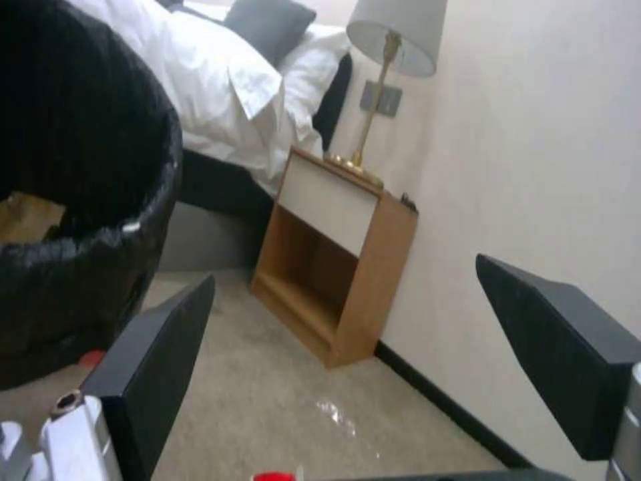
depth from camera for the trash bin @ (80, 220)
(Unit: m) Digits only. 0.438
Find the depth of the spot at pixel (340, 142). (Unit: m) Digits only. 1.450
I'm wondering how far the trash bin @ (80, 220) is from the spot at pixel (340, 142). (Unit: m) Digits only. 1.132
